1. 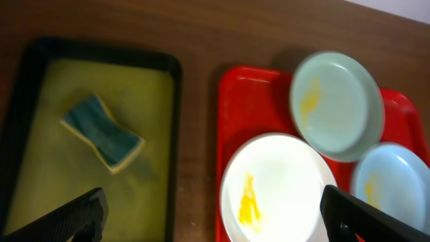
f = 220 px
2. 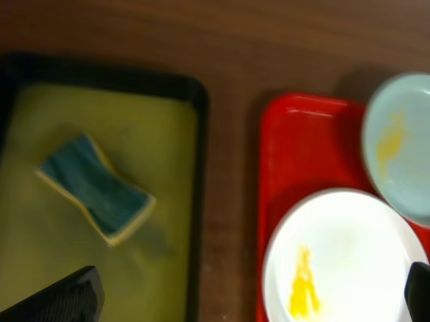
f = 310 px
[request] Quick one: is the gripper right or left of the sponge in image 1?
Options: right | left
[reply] right
